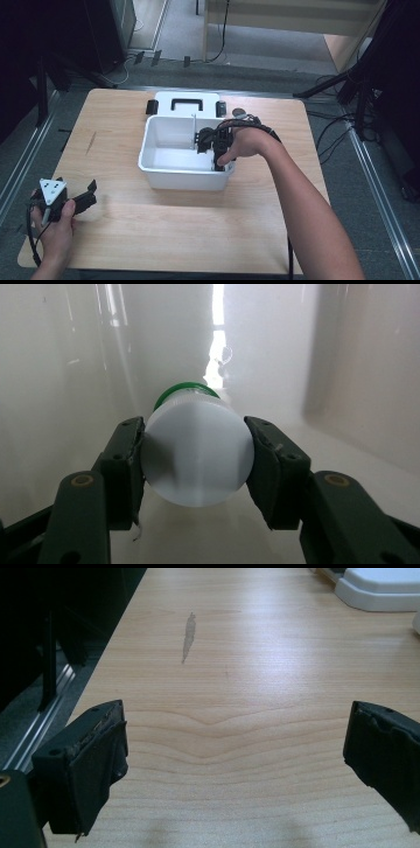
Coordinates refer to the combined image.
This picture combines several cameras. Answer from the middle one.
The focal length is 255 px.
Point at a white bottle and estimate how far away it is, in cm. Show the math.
Location: (195, 459)
Edges: (155, 490), (230, 409)
Size in the image = sqrt((230 - 155)**2 + (490 - 409)**2) = 110 px
Actual size ~ 3.9 cm
Distance from the camera = focal length * actual size / size in the image = 255 * 3.9 / 110 = 9.0 cm
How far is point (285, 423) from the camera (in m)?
0.183
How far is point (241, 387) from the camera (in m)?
0.172
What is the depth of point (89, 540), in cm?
5.0
